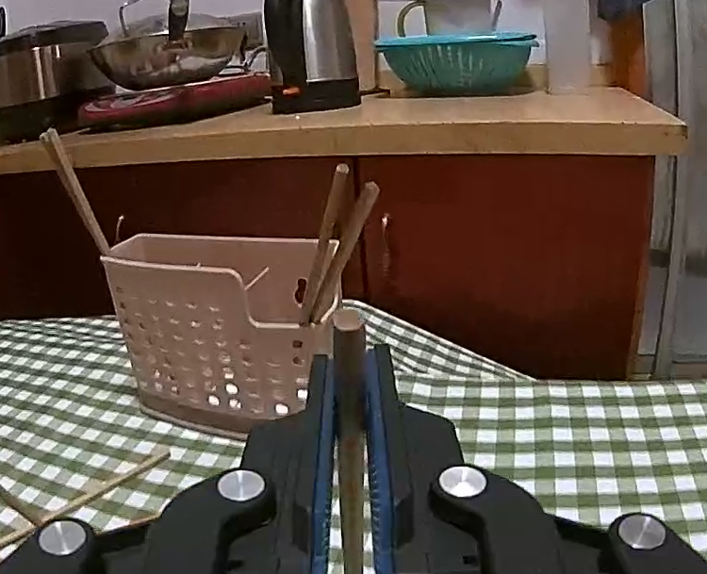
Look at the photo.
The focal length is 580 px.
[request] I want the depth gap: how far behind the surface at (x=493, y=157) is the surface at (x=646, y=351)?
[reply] 0.812 meters
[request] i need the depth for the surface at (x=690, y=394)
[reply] 0.423 meters
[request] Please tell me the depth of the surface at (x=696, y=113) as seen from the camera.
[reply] 1.245 meters
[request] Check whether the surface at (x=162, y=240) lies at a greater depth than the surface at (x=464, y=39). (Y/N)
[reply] N
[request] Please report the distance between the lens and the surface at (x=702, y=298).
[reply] 1.417 meters
